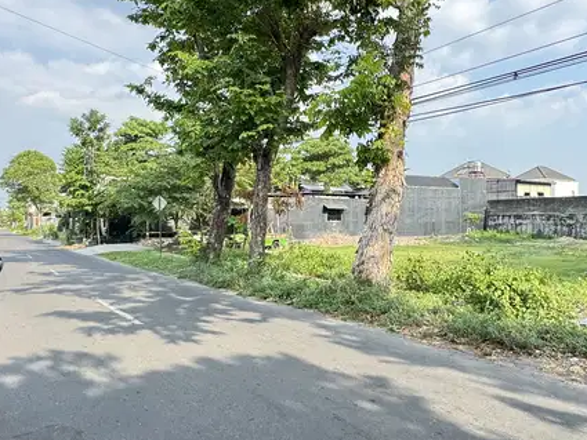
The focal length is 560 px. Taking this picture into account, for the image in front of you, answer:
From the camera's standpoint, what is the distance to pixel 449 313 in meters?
7.34

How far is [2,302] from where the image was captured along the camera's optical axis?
10.0m

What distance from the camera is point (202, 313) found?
28.3ft

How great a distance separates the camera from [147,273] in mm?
15222

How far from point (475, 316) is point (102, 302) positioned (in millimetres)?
6249

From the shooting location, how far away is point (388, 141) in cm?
941

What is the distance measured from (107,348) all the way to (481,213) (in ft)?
113

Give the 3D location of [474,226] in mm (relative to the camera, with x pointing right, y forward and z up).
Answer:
(12215, 36945, -451)

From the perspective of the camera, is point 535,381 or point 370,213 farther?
point 370,213

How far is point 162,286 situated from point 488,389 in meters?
8.79

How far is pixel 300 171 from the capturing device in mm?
30234

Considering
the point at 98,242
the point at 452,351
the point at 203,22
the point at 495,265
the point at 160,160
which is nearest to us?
the point at 452,351

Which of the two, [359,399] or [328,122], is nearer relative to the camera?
[359,399]

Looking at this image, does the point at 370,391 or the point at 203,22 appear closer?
the point at 370,391

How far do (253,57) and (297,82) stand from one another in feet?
3.90

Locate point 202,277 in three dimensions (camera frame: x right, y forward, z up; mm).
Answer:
(-2130, 13240, -1360)

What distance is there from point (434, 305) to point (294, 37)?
23.7 ft

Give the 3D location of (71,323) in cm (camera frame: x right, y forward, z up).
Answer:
(-307, 788, -143)

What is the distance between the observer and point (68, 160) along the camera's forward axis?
37.3 m

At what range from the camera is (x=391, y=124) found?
939 centimetres

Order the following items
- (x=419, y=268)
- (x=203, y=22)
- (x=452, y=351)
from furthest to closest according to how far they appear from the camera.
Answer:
(x=203, y=22)
(x=419, y=268)
(x=452, y=351)

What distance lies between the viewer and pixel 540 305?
24.8 ft

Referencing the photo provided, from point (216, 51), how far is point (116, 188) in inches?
550
